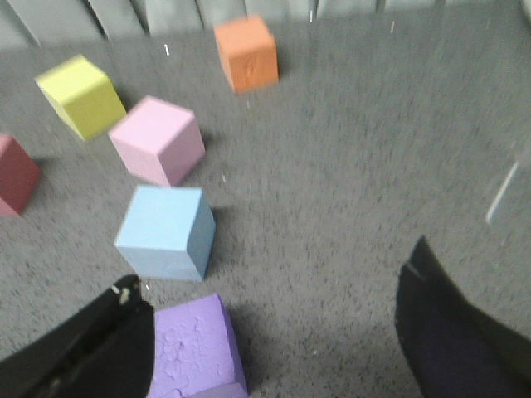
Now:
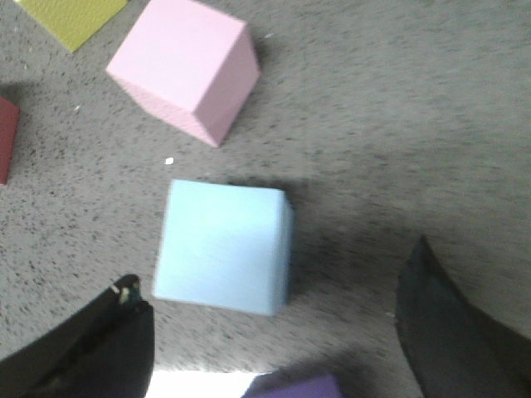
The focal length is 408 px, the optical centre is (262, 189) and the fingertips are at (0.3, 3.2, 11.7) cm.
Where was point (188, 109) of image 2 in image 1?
[155, 152]
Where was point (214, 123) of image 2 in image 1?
[171, 170]
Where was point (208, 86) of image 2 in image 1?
[168, 142]
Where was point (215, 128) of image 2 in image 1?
[170, 174]
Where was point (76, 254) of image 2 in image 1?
[63, 256]
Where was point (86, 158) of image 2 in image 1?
[81, 199]
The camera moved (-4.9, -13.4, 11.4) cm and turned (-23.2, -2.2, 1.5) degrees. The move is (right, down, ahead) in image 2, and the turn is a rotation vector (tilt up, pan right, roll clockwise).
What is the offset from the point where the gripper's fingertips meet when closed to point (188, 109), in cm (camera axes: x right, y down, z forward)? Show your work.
Same point in image 1: (155, 152)
Lens distortion: small
With the camera's turn undone = (155, 152) rotated by (23.2, 2.2, -1.5) degrees = (156, -27)
Parallax in y = -27 - 109 = -136 px
Pixels from centre = -27 - 189 = -216 px
Depth = (focal length × move down - pixels from centre × move ahead) / parallax = (408 × (-13.4) - (-216) × 11.4) / (-136) = (-5467.2 - (-2462.4)) / (-136) = -3004.8 / (-136) = 22.1 cm
Right of the camera = (x - centre x) × depth / focal length = (188 - 262) × 22.1 / 408 = -4.0 cm
Down from the camera = (y - centre y) × depth / focal length = (109 - 189) × 22.1 / 408 = -4.3 cm
From the fingertips = (right, down, depth) - fingertips = (-4.0, -4.3, 22.1) - (0.3, 3.2, 11.7) = (-4.3, -7.5, 10.4) cm
If I closed now, would that point be between the fingertips? no
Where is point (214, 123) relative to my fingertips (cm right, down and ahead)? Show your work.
Same point in image 1: (171, 170)
Lens distortion: small
With the camera's turn undone = (171, 170) rotated by (23.2, 2.2, -1.5) degrees = (176, -5)
Parallax in y = -5 - 123 = -128 px
Pixels from centre = -5 - 189 = -194 px
Depth = (focal length × move down - pixels from centre × move ahead) / parallax = (408 × (-13.4) - (-194) × 11.4) / (-128) = (-5467.2 - (-2211.6)) / (-128) = -3255.6 / (-128) = 25.4 cm
Right of the camera = (x - centre x) × depth / focal length = (214 - 262) × 25.4 / 408 = -3.0 cm
Down from the camera = (y - centre y) × depth / focal length = (123 - 189) × 25.4 / 408 = -4.1 cm
From the fingertips = (right, down, depth) - fingertips = (-3.0, -4.1, 25.4) - (0.3, 3.2, 11.7) = (-3.3, -7.3, 13.7) cm
If I closed now, would that point be between the fingertips? no
